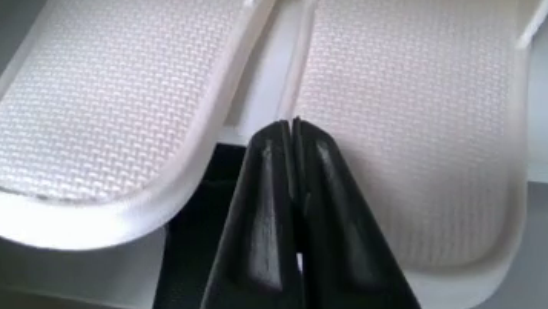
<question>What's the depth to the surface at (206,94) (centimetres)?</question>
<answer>Its depth is about 15.8 centimetres.</answer>
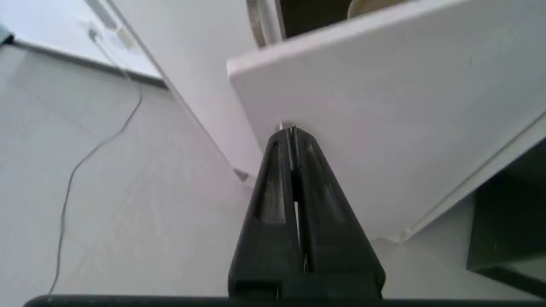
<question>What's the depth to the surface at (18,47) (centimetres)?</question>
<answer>Its depth is about 180.8 centimetres.</answer>
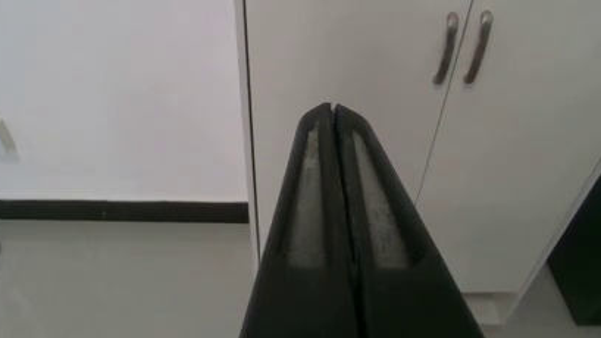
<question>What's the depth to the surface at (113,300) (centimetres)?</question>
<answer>Its depth is about 118.4 centimetres.</answer>
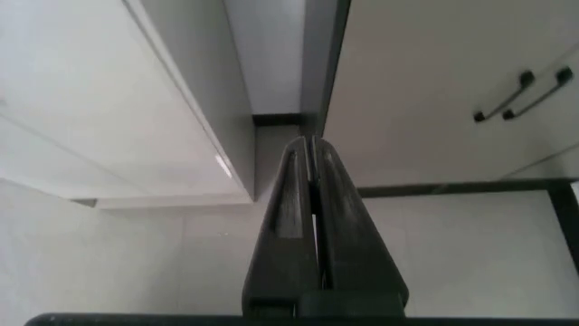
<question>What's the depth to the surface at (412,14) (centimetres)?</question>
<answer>Its depth is about 32.6 centimetres.</answer>
